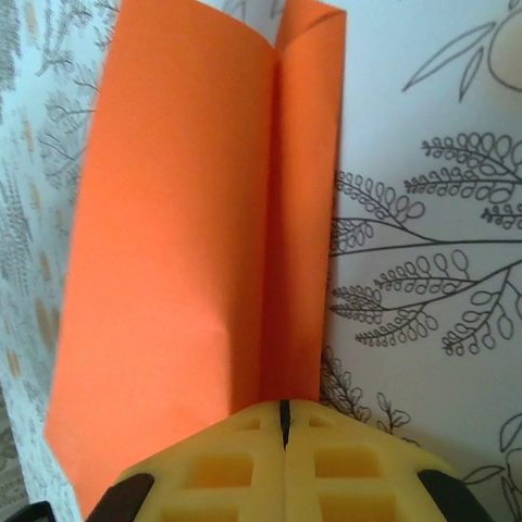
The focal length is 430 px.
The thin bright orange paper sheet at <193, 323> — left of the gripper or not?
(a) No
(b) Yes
(b)
